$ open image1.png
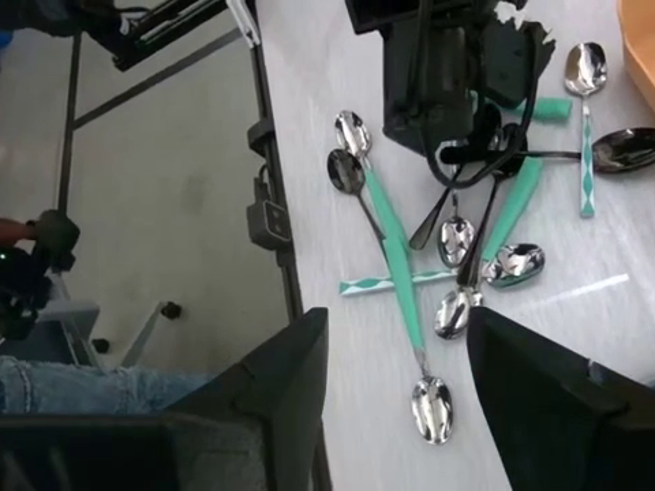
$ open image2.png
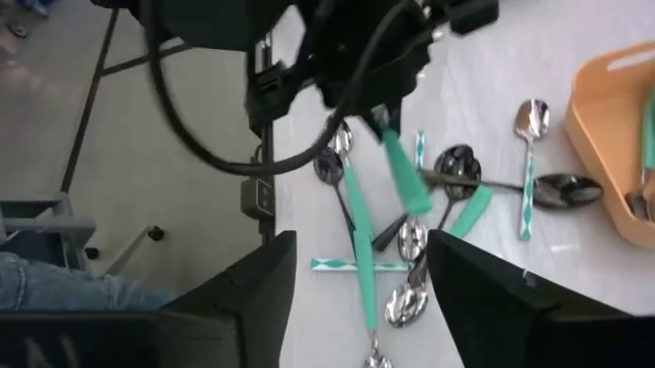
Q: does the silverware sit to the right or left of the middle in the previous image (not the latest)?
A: right
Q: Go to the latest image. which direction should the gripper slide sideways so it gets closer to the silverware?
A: right
